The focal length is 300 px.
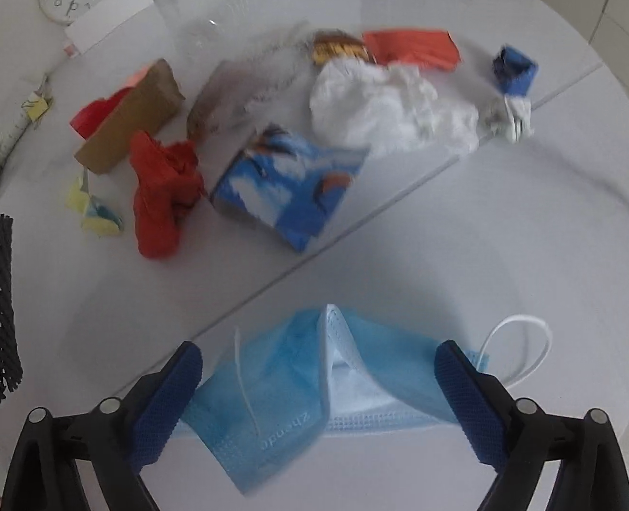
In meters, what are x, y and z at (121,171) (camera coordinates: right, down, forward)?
(-0.163, -0.072, 0.205)

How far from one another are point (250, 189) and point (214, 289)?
64 millimetres

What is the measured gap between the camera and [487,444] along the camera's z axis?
6.0cm

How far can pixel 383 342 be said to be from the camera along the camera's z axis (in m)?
0.110

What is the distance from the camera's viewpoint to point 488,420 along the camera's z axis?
0.063 meters

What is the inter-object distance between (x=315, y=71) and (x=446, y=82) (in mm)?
104

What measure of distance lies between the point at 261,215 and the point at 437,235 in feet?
0.305

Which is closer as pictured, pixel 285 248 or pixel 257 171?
pixel 257 171

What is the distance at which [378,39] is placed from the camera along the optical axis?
0.603 feet

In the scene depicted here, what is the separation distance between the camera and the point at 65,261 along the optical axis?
188 millimetres

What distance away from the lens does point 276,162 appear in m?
0.135

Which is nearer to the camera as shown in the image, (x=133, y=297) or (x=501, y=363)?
(x=501, y=363)

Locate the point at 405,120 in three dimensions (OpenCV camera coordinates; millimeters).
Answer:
(54, -80, 157)

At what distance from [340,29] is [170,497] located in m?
0.402

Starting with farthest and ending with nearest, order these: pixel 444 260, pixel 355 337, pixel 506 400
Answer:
1. pixel 444 260
2. pixel 355 337
3. pixel 506 400

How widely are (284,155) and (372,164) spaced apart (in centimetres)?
6.0

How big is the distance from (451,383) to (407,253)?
77 millimetres

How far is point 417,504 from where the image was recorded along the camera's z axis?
0.107 meters

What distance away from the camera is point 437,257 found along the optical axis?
0.148m

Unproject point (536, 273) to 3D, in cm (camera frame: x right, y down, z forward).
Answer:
(12.8, 0.9, 13.6)

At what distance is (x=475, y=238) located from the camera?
147 mm

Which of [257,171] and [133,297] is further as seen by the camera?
[133,297]

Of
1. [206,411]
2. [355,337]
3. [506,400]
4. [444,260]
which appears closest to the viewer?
[506,400]
